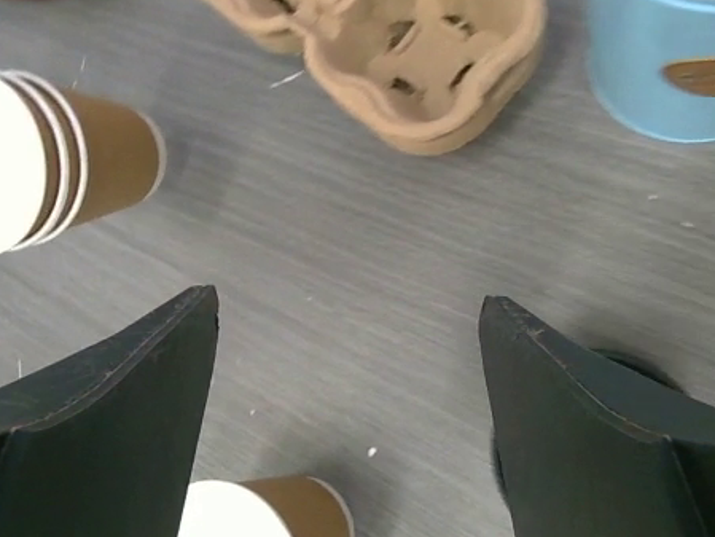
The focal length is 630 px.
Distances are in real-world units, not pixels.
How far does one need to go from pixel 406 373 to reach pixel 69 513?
11.27 inches

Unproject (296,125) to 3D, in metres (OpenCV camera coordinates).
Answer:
(-0.039, -0.093, 0.401)

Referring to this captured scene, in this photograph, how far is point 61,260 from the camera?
1.517 ft

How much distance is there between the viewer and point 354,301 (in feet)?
1.218

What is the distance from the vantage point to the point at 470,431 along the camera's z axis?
33.8 centimetres

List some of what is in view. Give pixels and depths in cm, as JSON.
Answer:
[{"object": "tub", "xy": [691, 47], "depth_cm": 21.8}, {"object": "carrier", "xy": [379, 37], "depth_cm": 34.0}]

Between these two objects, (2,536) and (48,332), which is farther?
(48,332)

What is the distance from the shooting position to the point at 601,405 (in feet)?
0.273

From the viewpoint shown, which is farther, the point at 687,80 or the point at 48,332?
the point at 48,332

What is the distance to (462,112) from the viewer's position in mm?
286

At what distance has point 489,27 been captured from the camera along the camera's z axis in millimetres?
320

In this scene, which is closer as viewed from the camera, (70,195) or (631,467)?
(631,467)

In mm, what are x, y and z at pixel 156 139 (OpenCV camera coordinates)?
(-124, -80, 382)

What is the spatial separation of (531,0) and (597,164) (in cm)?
9.7

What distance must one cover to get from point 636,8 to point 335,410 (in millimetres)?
258

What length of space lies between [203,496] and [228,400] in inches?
4.30

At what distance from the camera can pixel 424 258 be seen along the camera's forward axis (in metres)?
0.358

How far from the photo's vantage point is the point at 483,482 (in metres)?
0.332
